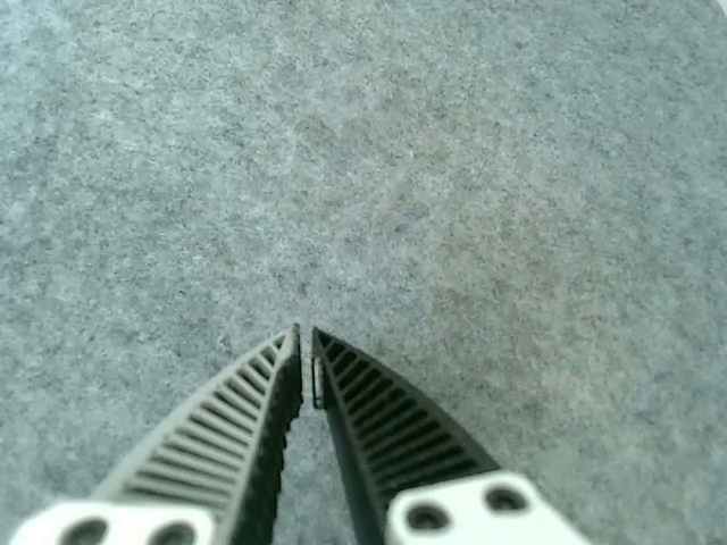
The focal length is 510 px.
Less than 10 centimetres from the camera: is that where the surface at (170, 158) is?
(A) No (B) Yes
(A) No
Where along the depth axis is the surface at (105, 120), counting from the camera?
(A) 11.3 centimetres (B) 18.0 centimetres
(B) 18.0 centimetres
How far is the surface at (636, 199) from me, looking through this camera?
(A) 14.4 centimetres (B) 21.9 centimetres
(B) 21.9 centimetres
